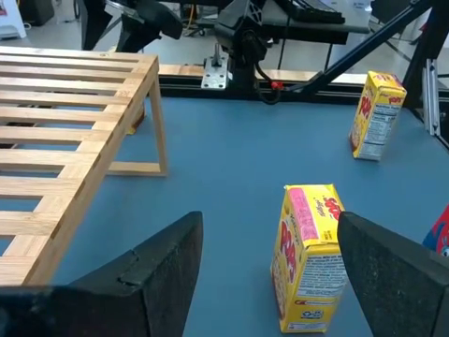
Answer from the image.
Query: What's the offset between my fingertips and the wooden rack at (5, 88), per axis of my own frame? Measure in cm. Reply in plain English.
Result: The displacement from the fingertips to the wooden rack in the end-effector frame is 22.0cm left, 3.4cm up and 17.4cm forward.
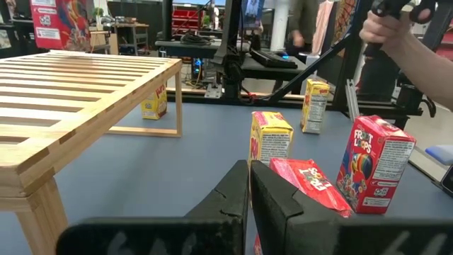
Query: What's the offset between my fingertips and the wooden rack at (71, 91), per axis of my own frame? Measure in cm. Reply in plain English.
Result: The displacement from the fingertips to the wooden rack at (71, 91) in the end-effector frame is 15.9cm left, 1.6cm up and 11.7cm forward.
